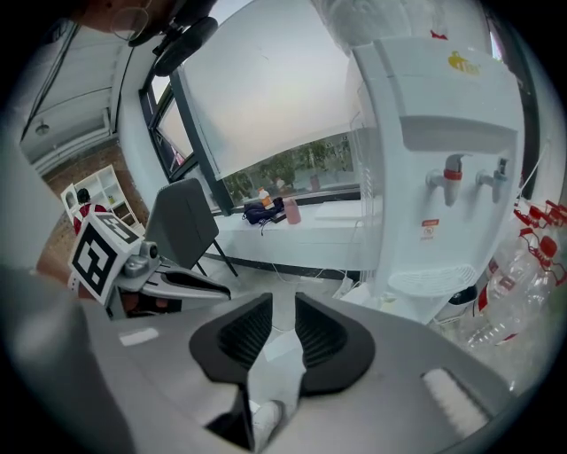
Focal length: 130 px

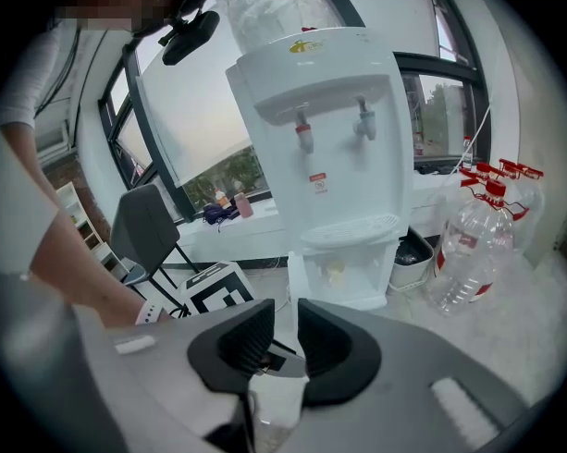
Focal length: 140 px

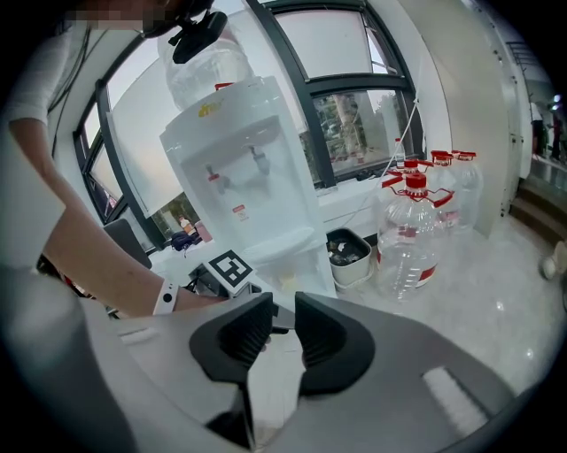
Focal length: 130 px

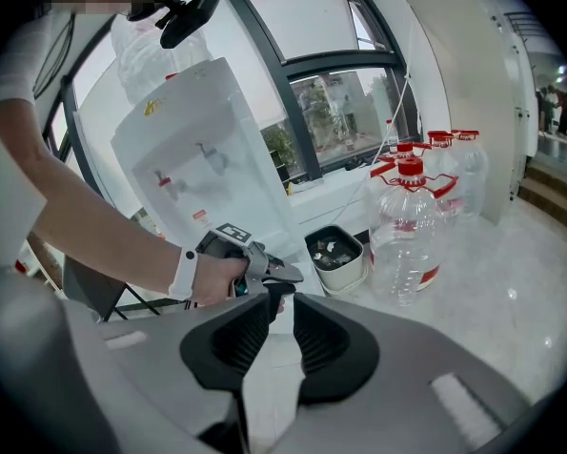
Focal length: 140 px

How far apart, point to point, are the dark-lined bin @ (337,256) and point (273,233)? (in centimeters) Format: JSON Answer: {"result_cm": 36.0}
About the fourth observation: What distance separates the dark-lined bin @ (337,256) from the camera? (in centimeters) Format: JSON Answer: {"result_cm": 57.1}
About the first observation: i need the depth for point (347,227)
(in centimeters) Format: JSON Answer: {"result_cm": 53.0}
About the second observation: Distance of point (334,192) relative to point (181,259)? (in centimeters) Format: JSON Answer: {"result_cm": 146.2}
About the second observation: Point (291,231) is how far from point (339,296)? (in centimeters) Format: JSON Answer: {"result_cm": 41.2}
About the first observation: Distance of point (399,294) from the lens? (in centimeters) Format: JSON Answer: {"result_cm": 21.1}
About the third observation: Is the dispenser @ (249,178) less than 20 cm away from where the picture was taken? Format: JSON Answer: {"result": false}
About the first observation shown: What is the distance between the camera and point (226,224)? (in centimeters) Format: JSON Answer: {"result_cm": 105.1}
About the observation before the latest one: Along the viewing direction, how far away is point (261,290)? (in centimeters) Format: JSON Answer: {"result_cm": 18.5}
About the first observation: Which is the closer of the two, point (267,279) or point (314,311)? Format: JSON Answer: {"result": "point (314,311)"}
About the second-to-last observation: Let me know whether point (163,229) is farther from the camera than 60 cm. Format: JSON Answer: {"result": true}
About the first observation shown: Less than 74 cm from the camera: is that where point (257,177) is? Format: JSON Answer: {"result": false}
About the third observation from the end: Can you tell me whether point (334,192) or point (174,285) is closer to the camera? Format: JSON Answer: {"result": "point (334,192)"}
